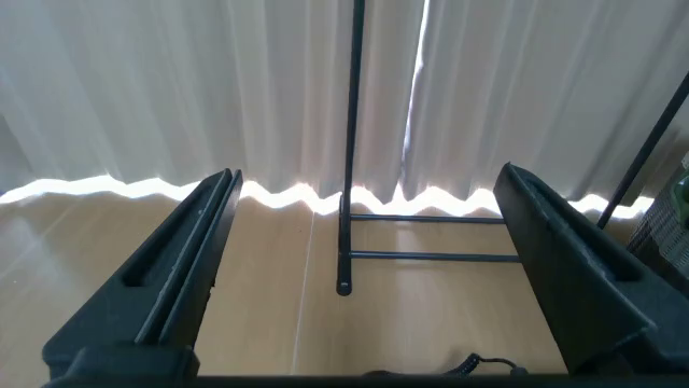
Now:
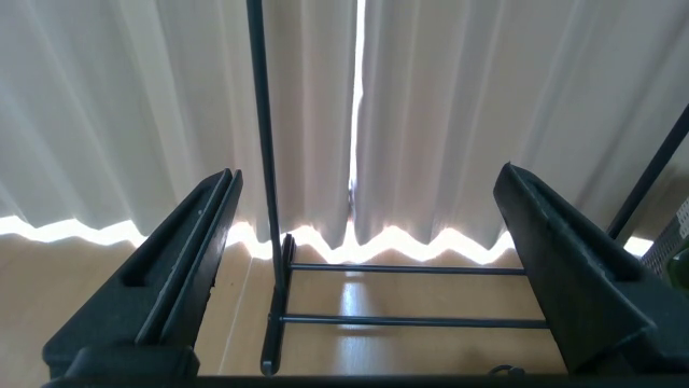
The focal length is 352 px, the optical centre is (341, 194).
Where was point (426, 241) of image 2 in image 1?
[464, 198]
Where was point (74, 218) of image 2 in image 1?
[158, 177]
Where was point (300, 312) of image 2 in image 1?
[363, 249]
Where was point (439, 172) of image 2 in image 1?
[479, 134]
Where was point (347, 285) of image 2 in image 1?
[399, 230]
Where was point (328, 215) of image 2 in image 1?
[381, 177]
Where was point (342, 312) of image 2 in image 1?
[398, 249]
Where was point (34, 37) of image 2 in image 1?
[163, 16]
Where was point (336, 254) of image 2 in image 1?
[386, 209]
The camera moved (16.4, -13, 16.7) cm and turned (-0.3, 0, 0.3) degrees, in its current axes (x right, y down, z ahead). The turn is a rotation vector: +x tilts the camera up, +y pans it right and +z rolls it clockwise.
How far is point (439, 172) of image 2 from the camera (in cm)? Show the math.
Match in image 1: (479, 134)
Lens distortion: small
With the camera's turn undone = (479, 134) rotated by (0.3, 0, -0.3) degrees = (479, 131)
Parallax in y = 131 - 172 = -41 px
Pixels from centre = 131 - 194 = -63 px
Depth = (focal length * move down - pixels from centre * move ahead) / parallax = (352 * (-13) - (-63) * 16.7) / (-41) = (-4576 - (-1052.1)) / (-41) = -3523.9 / (-41) = 85.9 cm
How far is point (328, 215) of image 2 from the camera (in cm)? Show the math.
Match in image 1: (381, 177)
Lens distortion: small
With the camera's turn undone = (381, 177) rotated by (0.3, 0, -0.3) degrees = (381, 175)
Parallax in x = 381 - 328 = 53 px
Pixels from centre = 381 - 341 = 40 px
Depth = (focal length * move right - pixels from centre * move ahead) / parallax = (352 * 16.4 - 40 * 16.7) / 53 = (5772.8 - 668) / 53 = 5104.8 / 53 = 96.3 cm
